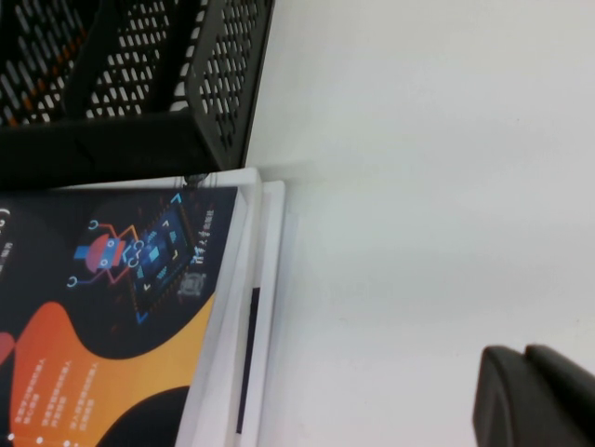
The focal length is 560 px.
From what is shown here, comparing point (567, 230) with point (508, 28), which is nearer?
point (567, 230)

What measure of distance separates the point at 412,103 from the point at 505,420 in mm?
362

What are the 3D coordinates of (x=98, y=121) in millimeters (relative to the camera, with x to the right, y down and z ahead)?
(-119, -69, 343)

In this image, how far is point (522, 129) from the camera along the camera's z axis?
39.5 centimetres

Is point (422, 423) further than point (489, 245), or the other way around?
point (489, 245)

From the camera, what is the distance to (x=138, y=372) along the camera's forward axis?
290 millimetres

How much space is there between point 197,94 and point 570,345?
258mm

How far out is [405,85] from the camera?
1.455ft

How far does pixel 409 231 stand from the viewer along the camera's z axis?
36.9 cm

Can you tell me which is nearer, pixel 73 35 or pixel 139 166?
pixel 139 166

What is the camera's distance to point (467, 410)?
29.9cm

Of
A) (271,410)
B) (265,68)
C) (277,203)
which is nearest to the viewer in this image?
(271,410)

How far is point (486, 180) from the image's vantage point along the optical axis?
0.378 m

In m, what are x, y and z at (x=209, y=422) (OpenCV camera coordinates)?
(-0.043, 0.094, 0.286)

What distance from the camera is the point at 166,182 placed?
377mm

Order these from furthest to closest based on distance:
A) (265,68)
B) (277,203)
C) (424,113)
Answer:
(265,68) → (424,113) → (277,203)

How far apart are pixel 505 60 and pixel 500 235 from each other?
0.159 metres

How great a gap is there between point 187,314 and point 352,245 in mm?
123

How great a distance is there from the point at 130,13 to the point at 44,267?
1.078 feet

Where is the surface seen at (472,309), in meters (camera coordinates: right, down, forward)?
(0.103, 0.043, 0.330)

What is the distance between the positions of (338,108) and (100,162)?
0.185 meters

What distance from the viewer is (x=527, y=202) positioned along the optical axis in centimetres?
36.2

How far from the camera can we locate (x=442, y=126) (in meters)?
0.413
